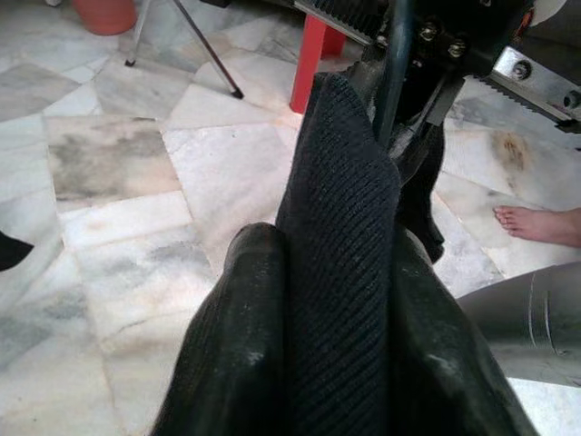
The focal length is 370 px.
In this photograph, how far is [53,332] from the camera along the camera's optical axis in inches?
30.99

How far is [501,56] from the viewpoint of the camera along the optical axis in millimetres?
111

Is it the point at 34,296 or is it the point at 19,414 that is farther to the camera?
the point at 34,296

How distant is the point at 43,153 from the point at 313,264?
1231mm

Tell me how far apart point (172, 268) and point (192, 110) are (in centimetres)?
54.6

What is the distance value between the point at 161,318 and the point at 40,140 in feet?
2.25

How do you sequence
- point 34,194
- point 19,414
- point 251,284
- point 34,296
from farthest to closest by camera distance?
point 34,194
point 34,296
point 19,414
point 251,284

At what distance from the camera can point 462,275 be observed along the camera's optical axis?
0.93 meters

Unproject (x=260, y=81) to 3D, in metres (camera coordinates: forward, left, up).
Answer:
(1.255, 0.111, 0.464)

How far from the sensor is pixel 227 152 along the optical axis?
107.6cm

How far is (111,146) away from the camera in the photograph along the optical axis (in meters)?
1.06

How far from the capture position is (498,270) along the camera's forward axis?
93.8cm

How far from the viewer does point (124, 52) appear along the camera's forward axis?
1304 mm

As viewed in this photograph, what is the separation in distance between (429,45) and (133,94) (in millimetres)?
1264

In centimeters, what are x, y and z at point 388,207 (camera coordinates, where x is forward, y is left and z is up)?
(6.7, -1.8, 0.2)

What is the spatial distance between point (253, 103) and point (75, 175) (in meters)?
0.57

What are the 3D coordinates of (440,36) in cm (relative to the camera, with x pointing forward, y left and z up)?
(10.4, -4.3, 5.1)

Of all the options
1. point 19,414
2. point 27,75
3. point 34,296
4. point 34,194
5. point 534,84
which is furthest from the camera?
point 27,75

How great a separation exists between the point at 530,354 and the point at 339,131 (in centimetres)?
31.2

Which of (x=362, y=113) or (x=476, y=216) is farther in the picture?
(x=476, y=216)

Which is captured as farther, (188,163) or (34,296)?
(188,163)

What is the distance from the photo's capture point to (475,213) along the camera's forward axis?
1030 mm

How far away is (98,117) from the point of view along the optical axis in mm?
1125
